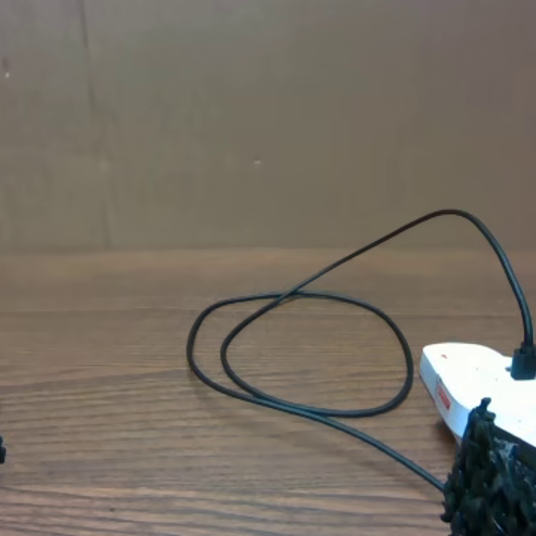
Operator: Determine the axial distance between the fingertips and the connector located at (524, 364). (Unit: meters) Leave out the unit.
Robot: 0.172
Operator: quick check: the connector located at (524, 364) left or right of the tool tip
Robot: right
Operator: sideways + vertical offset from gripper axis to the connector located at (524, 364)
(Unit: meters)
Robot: right: 0.182, down: 0.105
